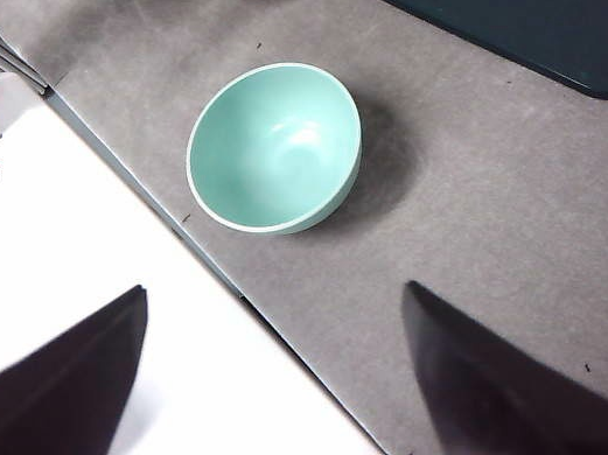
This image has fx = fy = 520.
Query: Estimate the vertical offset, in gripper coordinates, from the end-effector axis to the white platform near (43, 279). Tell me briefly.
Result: The gripper should go 165 mm down.
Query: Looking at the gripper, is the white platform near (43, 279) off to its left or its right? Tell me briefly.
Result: Left, no doubt.
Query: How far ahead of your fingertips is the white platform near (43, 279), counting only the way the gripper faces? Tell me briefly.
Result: Something like 267 mm.
